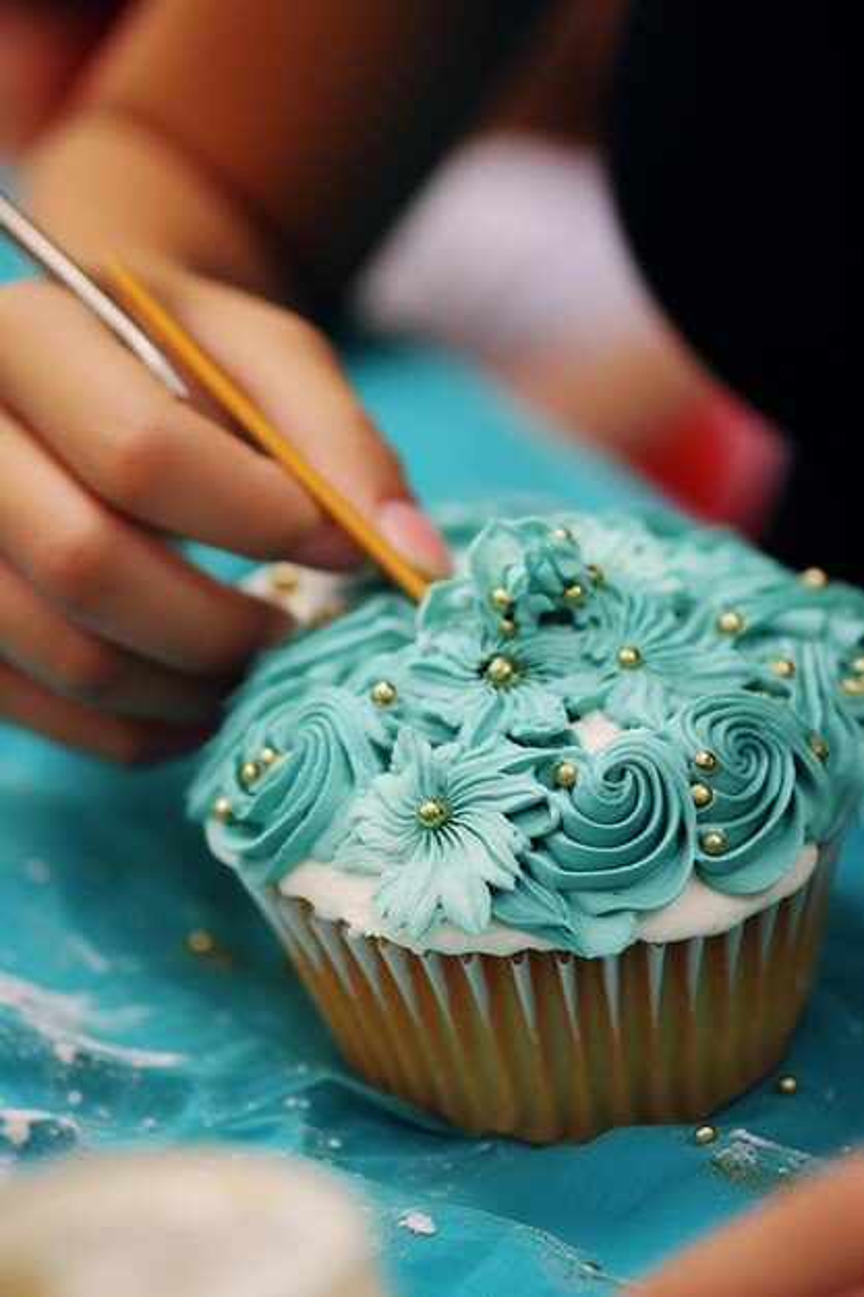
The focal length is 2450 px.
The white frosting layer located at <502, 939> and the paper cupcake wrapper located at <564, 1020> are 18 millimeters apart.
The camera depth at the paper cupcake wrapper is 294 millimeters.
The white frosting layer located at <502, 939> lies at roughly 282 millimeters from the camera.
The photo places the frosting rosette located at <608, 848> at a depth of 283 millimeters.
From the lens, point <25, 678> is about 345 millimeters away.
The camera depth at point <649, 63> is 405 millimeters.
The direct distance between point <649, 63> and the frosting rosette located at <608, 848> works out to 172 millimeters.
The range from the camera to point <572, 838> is 284 millimeters.
